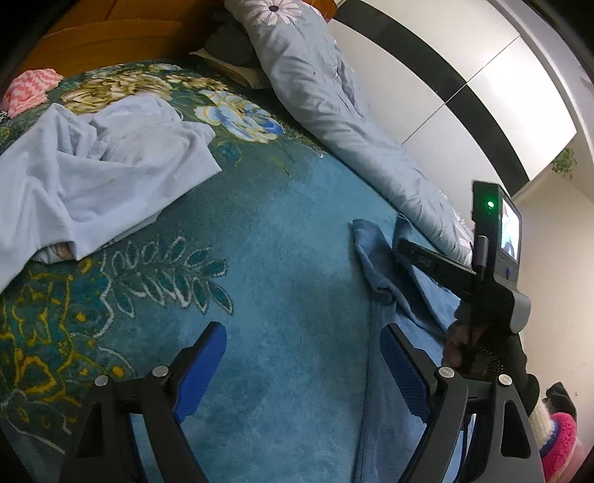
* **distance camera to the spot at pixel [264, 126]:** 38 centimeters
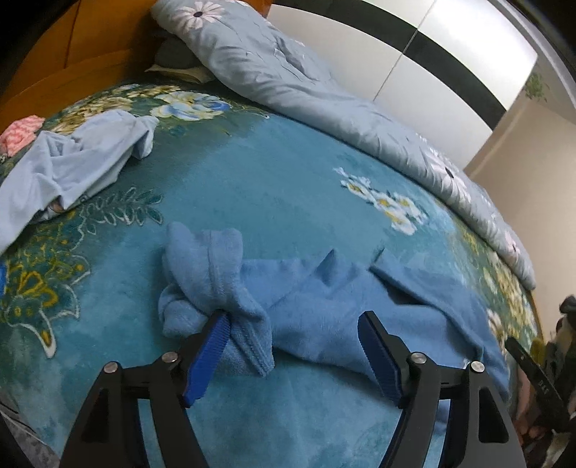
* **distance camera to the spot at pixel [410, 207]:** 43 centimeters
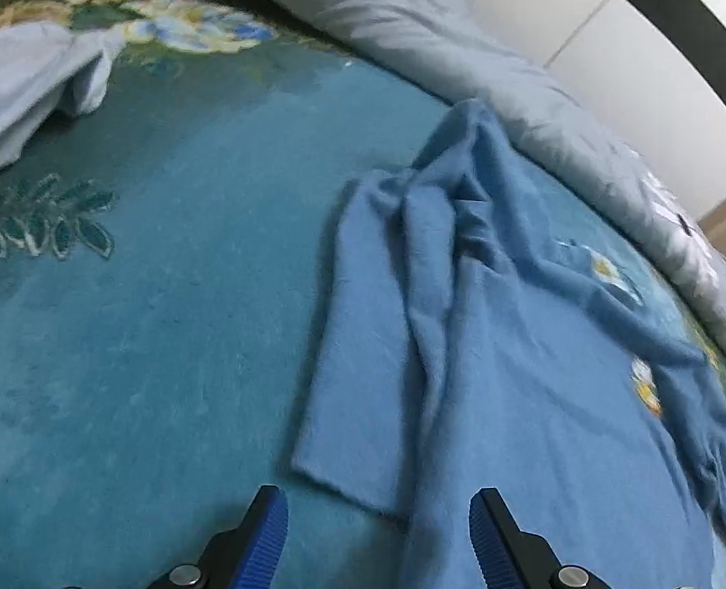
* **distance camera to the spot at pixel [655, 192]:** 56 centimeters
